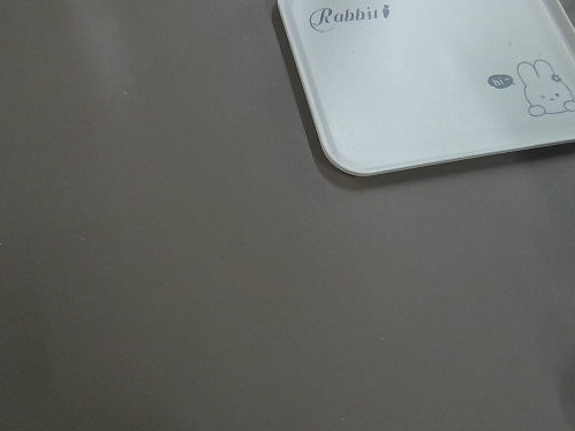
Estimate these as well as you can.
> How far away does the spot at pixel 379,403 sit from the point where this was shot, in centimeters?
39.0 centimeters
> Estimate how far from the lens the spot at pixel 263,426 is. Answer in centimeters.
37.0 centimeters
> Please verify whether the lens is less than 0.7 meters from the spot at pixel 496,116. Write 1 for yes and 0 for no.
1
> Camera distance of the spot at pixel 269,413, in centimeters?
37.4 centimeters
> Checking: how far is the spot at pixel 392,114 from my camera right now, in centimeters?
48.7 centimeters
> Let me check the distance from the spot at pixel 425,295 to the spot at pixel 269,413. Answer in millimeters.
153 millimeters
